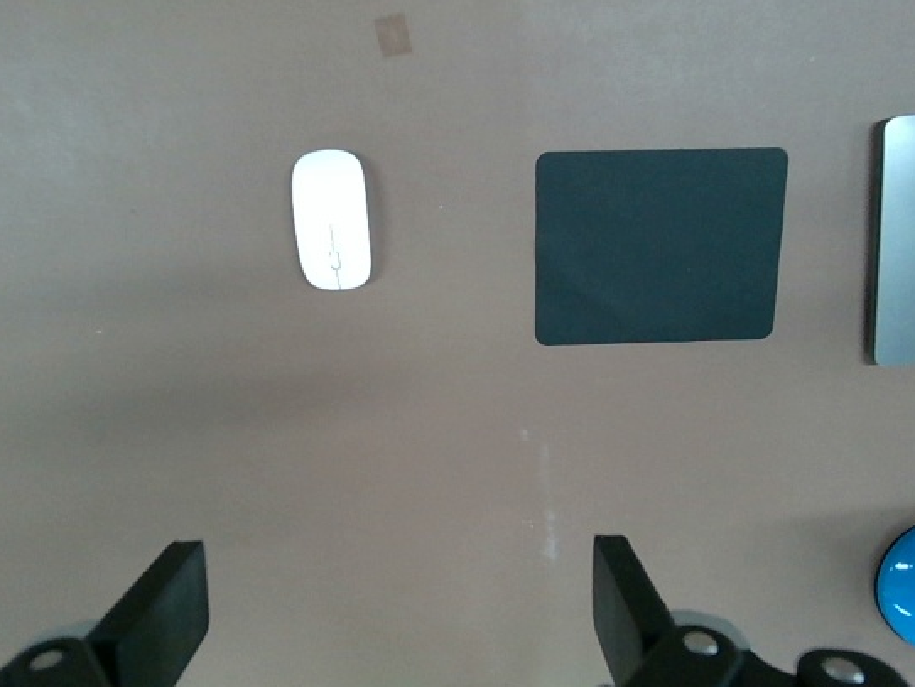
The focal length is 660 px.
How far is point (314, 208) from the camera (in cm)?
52.9
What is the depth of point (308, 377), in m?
0.567
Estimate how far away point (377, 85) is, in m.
0.510
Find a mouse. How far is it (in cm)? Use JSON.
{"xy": [328, 176], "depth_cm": 52.3}
